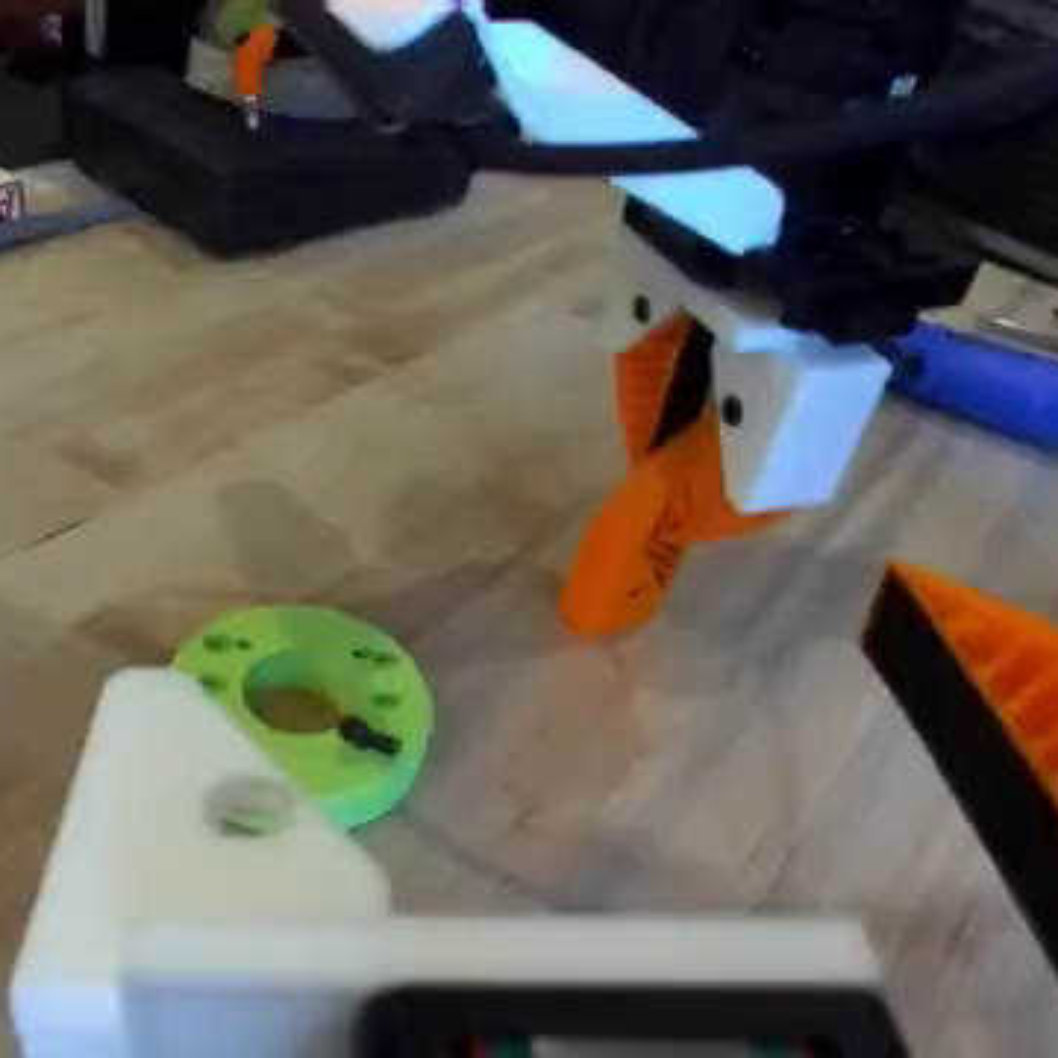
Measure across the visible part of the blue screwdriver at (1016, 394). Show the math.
Actual size ≈ 4.7 cm
Edge pixels: (1004, 433), (1031, 352)
Size in pixels = √((1031 − 1004)² + (433 − 352)²) = 85 px
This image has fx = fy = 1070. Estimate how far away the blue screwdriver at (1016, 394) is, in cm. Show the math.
Distance from the camera = focal length × actual size ÷ size in pixels = 1070 × 4.7 ÷ 85 = 59.2 cm
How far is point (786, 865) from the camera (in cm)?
35.0
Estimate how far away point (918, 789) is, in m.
0.386
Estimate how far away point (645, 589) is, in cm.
41.3
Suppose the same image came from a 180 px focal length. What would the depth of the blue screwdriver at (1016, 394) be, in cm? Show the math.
Distance from the camera = focal length × actual size ÷ size in pixels = 180 × 4.7 ÷ 85 = 10.0 cm
